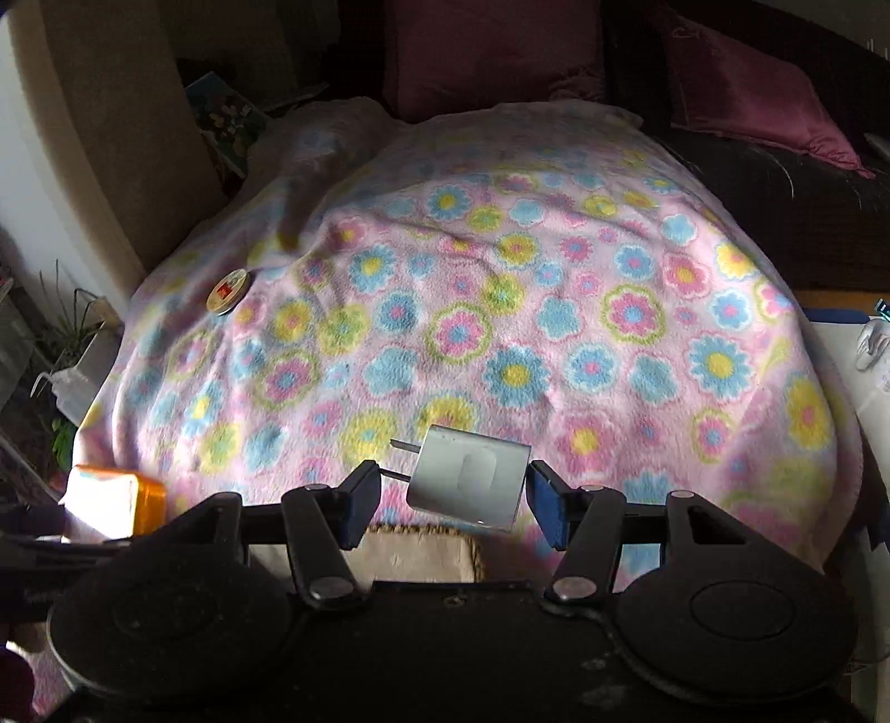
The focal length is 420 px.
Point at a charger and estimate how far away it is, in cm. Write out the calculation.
Position in the image: (470, 483)
Endpoints: (445, 516), (464, 431)
Size in the image = sqrt((464 - 445)^2 + (516 - 431)^2) = 87 px
True size: about 2.8 cm
Distance = focal length * true size / size in the image = 420 * 2.8 / 87 = 13.5 cm
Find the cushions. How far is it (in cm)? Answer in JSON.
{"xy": [751, 95], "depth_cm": 73.1}
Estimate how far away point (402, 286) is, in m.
0.462
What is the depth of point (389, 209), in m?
0.546
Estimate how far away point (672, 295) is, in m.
0.392
